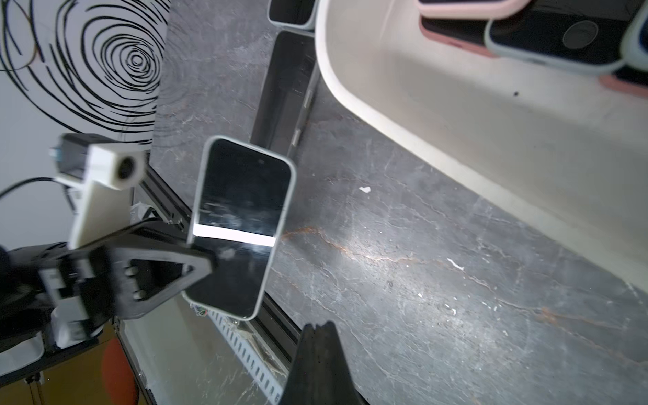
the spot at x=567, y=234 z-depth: 0.100 meters
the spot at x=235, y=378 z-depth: 0.371 meters
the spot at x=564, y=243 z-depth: 0.101 meters
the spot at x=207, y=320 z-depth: 0.409 meters
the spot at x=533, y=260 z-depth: 0.169 meters
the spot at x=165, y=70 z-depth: 0.432 meters
